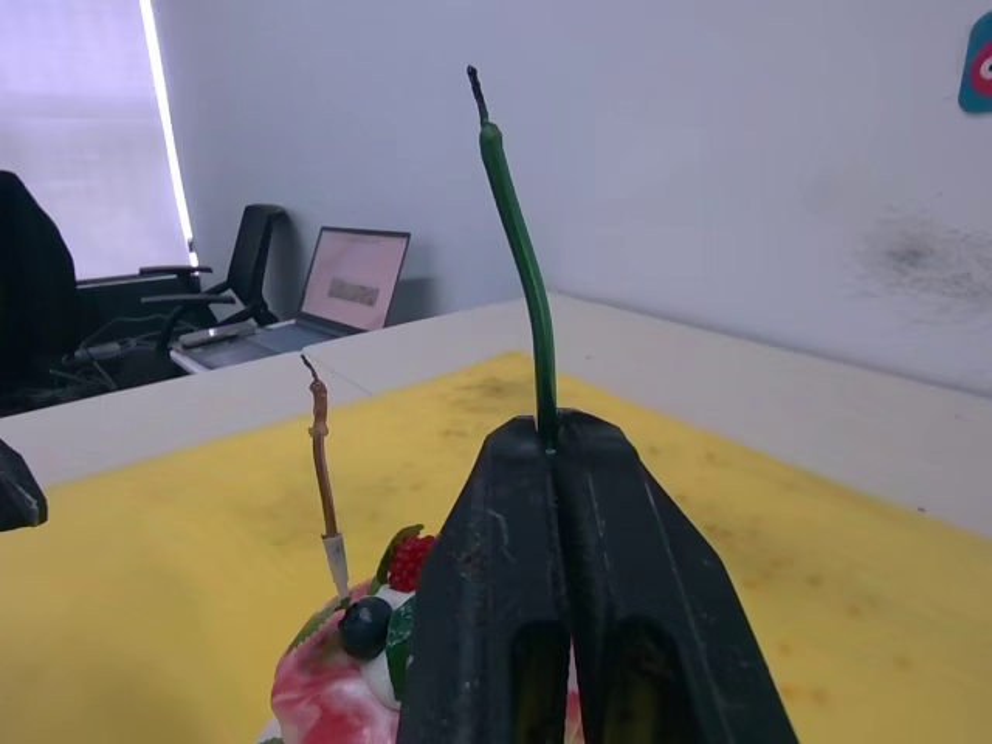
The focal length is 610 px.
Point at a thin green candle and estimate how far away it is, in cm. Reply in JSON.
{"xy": [490, 138], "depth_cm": 8.6}
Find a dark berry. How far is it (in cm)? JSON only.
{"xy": [363, 626], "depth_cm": 15.0}
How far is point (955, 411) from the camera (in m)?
0.492
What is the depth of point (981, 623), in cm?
25.8
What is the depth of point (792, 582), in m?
0.284
